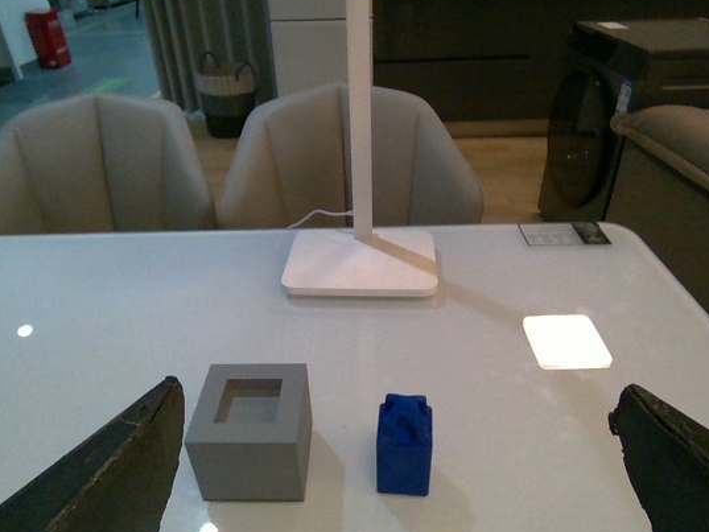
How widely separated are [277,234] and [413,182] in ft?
0.899

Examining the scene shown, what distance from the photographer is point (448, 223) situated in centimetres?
94.3

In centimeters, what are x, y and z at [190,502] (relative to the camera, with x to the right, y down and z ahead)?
(-13.8, 20.0, 43.6)

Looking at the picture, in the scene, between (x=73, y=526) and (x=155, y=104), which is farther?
(x=155, y=104)

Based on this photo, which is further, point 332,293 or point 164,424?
point 332,293

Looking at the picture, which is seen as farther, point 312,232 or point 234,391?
point 312,232

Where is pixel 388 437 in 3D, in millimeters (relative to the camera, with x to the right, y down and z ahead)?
(28, 138, 417)

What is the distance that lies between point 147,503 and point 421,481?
1.272ft

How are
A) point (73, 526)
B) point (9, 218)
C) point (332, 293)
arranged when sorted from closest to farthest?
1. point (73, 526)
2. point (332, 293)
3. point (9, 218)

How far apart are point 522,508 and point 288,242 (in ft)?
1.814

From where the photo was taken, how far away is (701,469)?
7.6 cm

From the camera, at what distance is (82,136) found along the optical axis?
971 mm

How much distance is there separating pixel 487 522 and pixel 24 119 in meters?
1.001

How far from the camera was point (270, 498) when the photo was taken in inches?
16.96

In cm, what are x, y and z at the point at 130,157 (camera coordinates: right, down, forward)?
(-41.3, -19.9, 97.2)

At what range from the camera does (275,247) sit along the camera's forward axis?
2.799ft

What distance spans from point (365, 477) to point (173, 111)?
0.760m

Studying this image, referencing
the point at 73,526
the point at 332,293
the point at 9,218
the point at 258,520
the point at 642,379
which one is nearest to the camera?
the point at 73,526

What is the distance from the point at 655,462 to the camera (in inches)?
3.41

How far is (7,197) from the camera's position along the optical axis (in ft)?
3.048

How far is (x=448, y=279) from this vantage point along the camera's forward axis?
2.497ft

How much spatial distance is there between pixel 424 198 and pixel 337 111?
0.225 metres

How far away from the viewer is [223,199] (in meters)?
0.913
